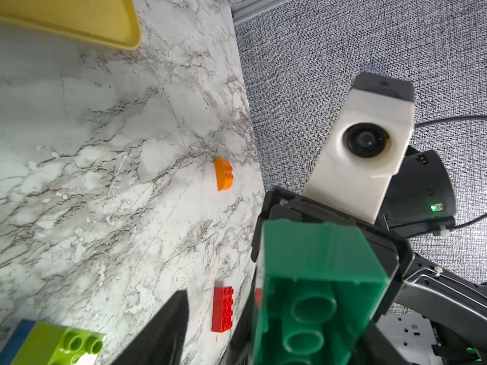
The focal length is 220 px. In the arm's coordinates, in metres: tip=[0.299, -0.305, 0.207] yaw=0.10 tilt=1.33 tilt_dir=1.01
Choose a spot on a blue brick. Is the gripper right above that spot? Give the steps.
Blue brick: pixel (16, 349)
Where the gripper would land: (13, 292)
Error right in the picture ~ 0.007 m
Error up in the picture ~ -0.032 m
Picture right, in the arm's axes = (cos(yaw), sin(yaw)) = (cos(0.10), sin(0.10)) = (0.995, 0.100)
Picture up, in the arm's axes = (-sin(yaw), cos(yaw)) = (-0.100, 0.995)
Move = error right * picture right + error up * picture up = 0.007 * (0.995, 0.100) + (-0.032) * (-0.100, 0.995) = (0.010, -0.031) m
New position = tip + move = (0.299, -0.305) + (0.010, -0.031) = (0.309, -0.336) m
Length of the move = sqrt(0.010**2 + (-0.031)**2) = 0.033 m
Lined up (within 0.02 m)? 0.033 >= 0.02, so no
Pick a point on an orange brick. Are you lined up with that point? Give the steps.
Orange brick: pixel (224, 174)
Where the gripper would land: (13, 292)
Error right in the picture ~ 0.242 m
Error up in the picture ~ 0.180 m
Picture right, in the arm's axes = (cos(yaw), sin(yaw)) = (cos(0.10), sin(0.10)) = (0.995, 0.100)
Picture up, in the arm's axes = (-sin(yaw), cos(yaw)) = (-0.100, 0.995)
Move = error right * picture right + error up * picture up = 0.242 * (0.995, 0.100) + 0.180 * (-0.100, 0.995) = (0.223, 0.203) m
New position = tip + move = (0.299, -0.305) + (0.223, 0.203) = (0.522, -0.102) m
Length of the move = sqrt(0.223**2 + 0.203**2) = 0.302 m
Lined up (within 0.02 m)? 0.302 >= 0.02, so no
